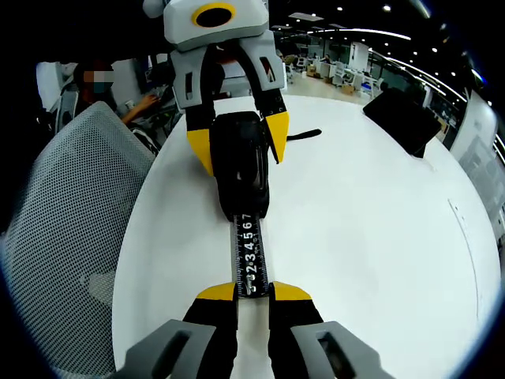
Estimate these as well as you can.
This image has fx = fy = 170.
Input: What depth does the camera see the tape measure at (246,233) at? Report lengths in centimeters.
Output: Around 14.5 cm.
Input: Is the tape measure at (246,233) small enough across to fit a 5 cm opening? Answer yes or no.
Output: Yes.
